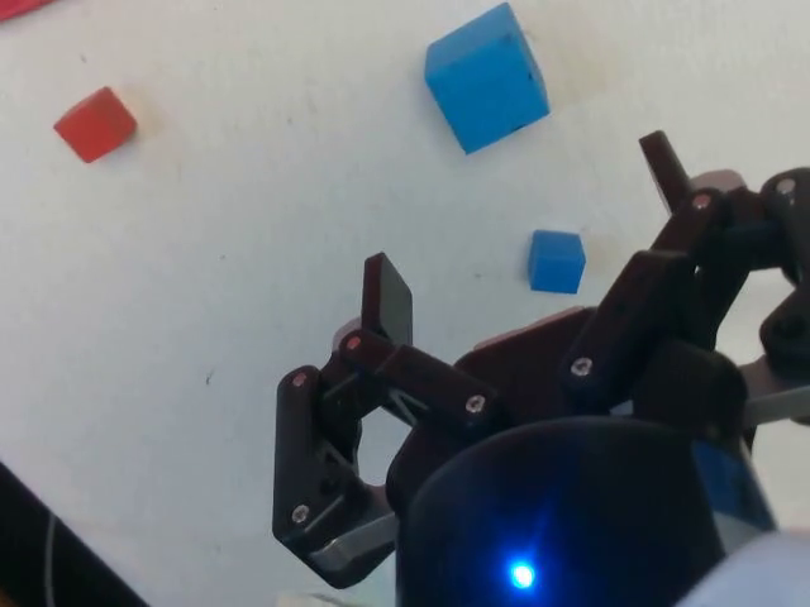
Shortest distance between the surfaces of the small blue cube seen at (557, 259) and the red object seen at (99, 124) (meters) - 0.25 meters
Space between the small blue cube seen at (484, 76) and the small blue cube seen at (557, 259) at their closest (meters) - 0.09 meters
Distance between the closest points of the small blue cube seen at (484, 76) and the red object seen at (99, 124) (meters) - 0.18 meters
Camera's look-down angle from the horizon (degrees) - 54 degrees
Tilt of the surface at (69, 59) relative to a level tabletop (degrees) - 0 degrees
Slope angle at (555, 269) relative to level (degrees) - 1 degree
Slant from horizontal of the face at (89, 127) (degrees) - 7 degrees
